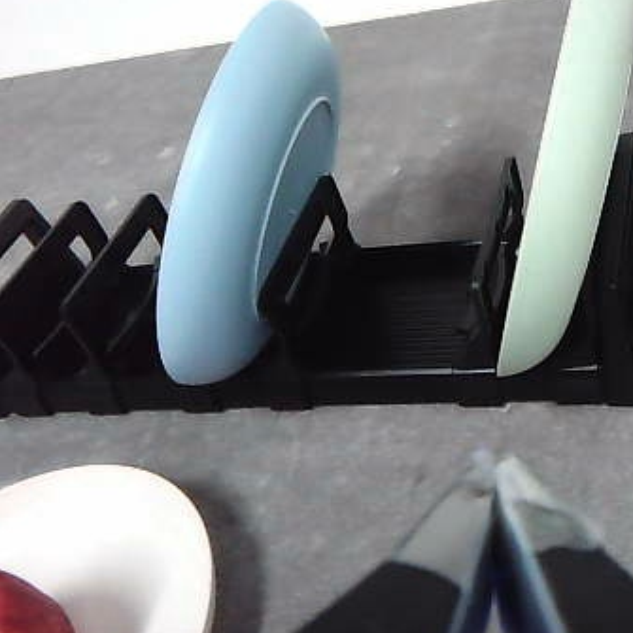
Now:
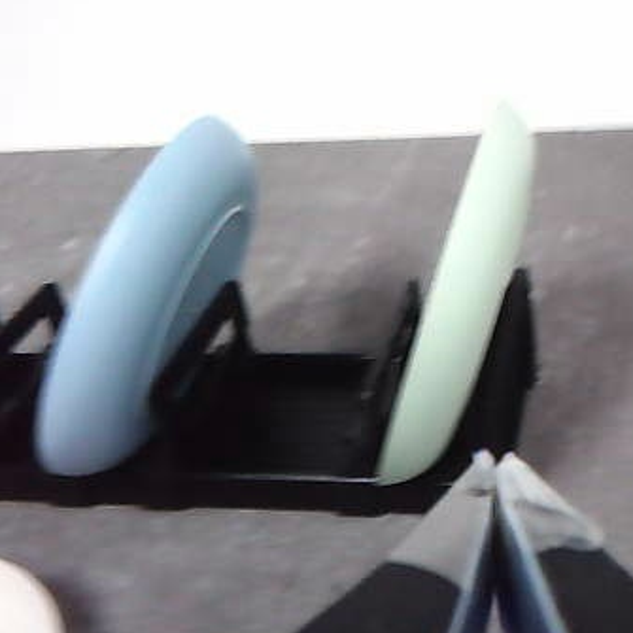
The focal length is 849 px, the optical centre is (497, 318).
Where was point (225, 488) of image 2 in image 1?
[346, 387]
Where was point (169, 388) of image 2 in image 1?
[278, 292]
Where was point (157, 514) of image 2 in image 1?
[287, 415]
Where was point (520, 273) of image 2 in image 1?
[626, 138]
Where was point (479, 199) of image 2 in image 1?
[583, 57]
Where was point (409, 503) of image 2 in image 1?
[531, 393]
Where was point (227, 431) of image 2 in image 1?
[341, 329]
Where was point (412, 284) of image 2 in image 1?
[510, 162]
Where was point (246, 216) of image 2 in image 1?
[331, 105]
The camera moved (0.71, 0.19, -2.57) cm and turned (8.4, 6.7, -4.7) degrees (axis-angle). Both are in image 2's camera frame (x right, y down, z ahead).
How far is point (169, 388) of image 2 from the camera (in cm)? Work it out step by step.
Match in image 1: (278, 292)
Lens distortion: small
Corrected for the turn = (278, 292) rotated by (-8.4, -6.7, 4.7) degrees = (165, 395)
Shift in y = 395 - 388 = 7 px, too small to triangulate
Depth by eye ~ 43.2 cm
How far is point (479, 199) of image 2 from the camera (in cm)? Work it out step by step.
Match in image 1: (583, 57)
Lens distortion: small
Corrected for the turn = (583, 57) rotated by (-8.4, -6.7, 4.7) degrees = (497, 193)
Shift in x = 497 - 479 = 18 px
Pixels from centre = 497 - 497 = 0 px
Depth = (focal length * move right - pixels from centre * move ahead) / shift = (849 * 0.71 - 0 * (-2.57)) / 18 = (602.79 - 0) / 18 = 602.79 / 18 = 33.5 cm
